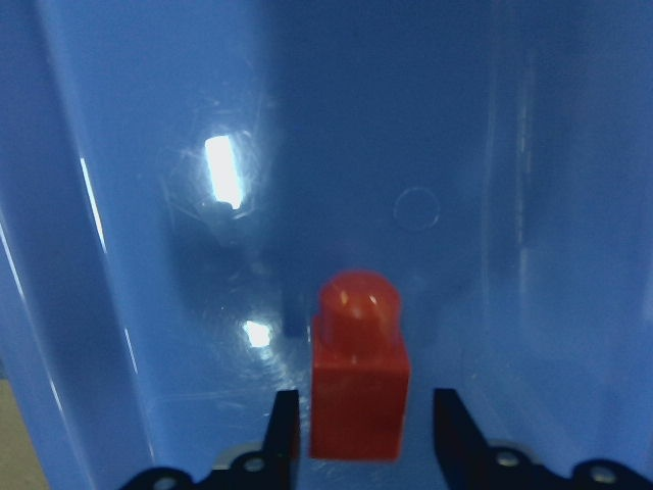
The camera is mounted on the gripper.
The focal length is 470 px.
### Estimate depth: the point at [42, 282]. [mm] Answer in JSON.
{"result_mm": 139}

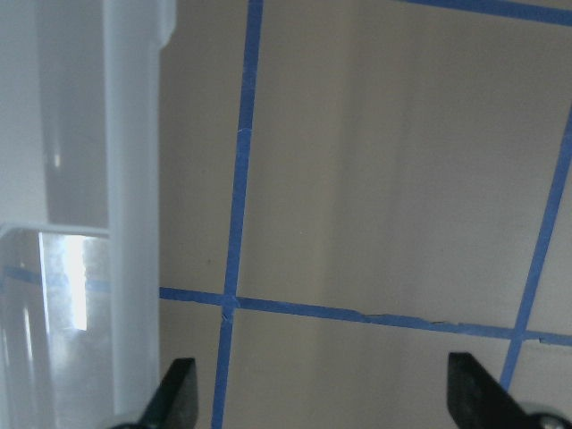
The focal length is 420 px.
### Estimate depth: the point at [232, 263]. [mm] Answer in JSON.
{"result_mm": 327}

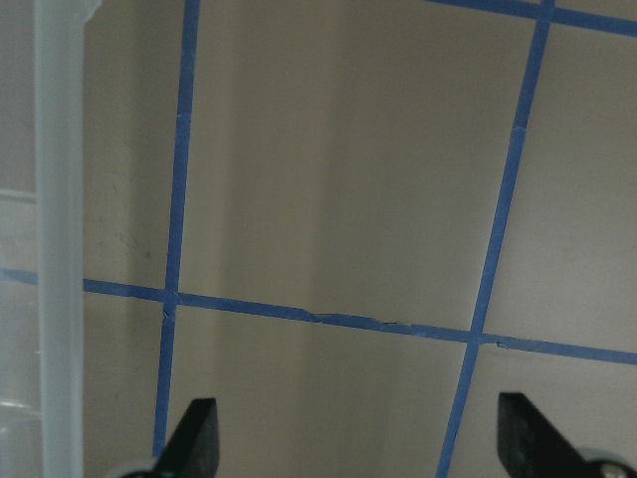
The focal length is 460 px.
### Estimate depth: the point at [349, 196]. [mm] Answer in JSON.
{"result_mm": 340}

